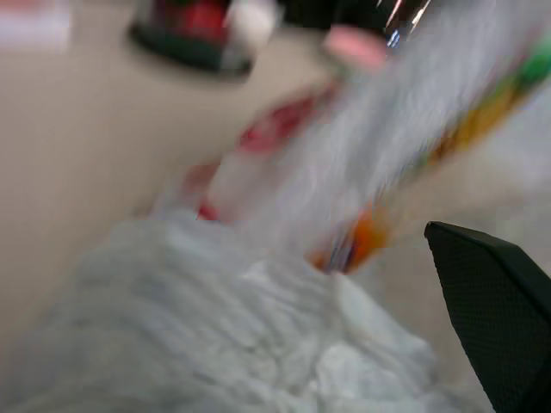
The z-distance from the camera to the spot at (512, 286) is 66 millimeters.
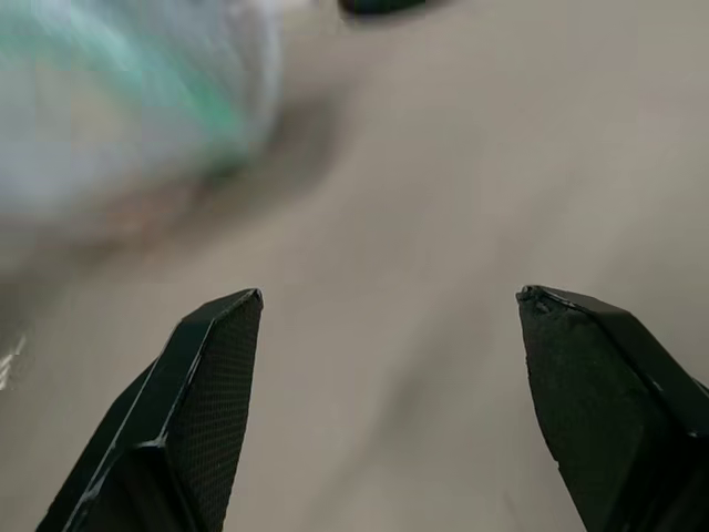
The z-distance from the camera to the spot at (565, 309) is 79 millimeters.
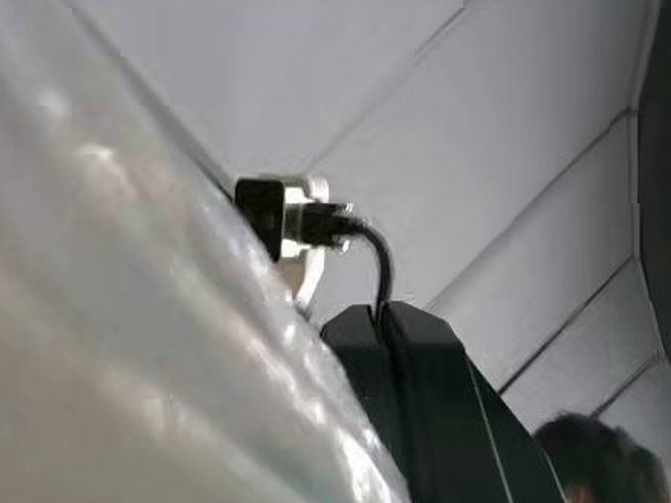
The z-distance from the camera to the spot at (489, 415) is 71 millimeters.
